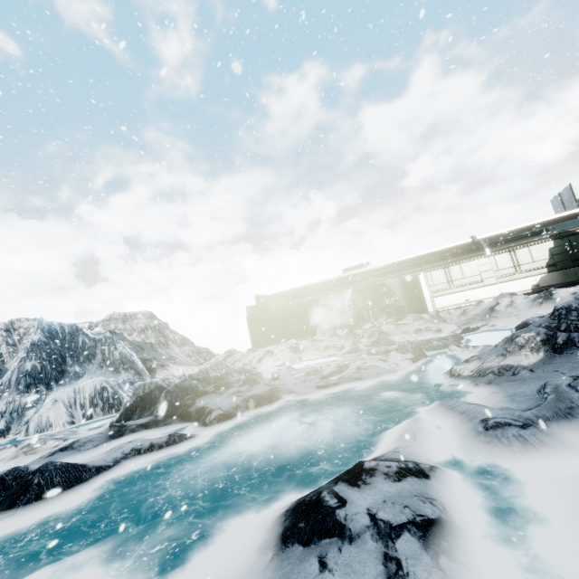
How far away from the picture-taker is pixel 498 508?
2400 millimetres

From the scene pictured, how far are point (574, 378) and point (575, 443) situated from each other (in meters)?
1.41

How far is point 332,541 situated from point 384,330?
48.8 ft

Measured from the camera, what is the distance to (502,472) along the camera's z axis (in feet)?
8.79

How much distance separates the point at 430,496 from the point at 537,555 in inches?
25.8

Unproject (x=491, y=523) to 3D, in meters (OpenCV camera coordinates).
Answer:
(1.56, 1.80, 2.23)

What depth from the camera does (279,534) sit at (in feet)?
7.32

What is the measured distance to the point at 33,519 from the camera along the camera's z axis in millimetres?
3631

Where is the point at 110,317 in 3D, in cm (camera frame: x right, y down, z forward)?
(-1322, 211, 2142)

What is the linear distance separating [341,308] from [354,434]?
55.0 ft

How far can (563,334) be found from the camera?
4.71 metres

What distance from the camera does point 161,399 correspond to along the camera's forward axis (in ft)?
25.0

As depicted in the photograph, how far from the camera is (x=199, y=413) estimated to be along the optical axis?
6.65 metres

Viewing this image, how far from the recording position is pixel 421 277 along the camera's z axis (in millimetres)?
19453

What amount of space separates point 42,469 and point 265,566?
4.11 m

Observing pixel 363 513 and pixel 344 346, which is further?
pixel 344 346

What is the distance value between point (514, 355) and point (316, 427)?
147 inches

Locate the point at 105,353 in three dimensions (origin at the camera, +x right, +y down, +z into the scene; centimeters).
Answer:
(-1034, 358, 1627)

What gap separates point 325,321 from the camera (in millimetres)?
21906

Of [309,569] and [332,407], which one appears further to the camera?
[332,407]

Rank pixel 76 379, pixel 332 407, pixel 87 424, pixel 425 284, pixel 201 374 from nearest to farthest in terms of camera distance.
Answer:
pixel 332 407
pixel 201 374
pixel 87 424
pixel 76 379
pixel 425 284

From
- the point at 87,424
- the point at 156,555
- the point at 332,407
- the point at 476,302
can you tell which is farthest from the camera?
the point at 476,302

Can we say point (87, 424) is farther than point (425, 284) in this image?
No
